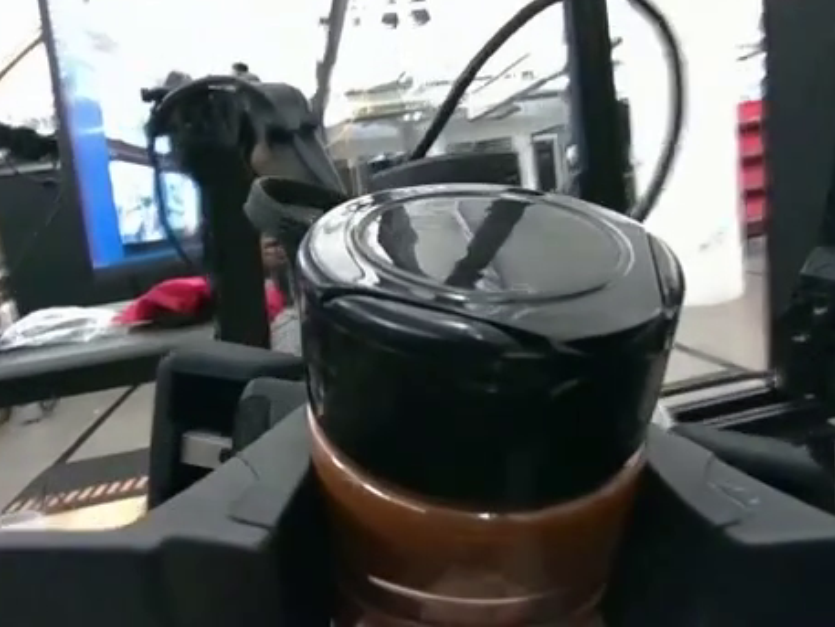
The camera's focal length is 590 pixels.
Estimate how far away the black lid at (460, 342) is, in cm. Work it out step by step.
Real span ≈ 4.3 cm
Opposite edges: (303, 317), (662, 374)
Apparent span = sqrt((662 - 303)^2 + (374 - 317)^2) = 363 px
Distance from the camera = focal length * real span / apparent span = 590 * 4.3 / 363 = 7.0 cm
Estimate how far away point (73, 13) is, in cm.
83.5
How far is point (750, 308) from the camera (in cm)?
386.1
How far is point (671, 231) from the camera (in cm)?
391.2
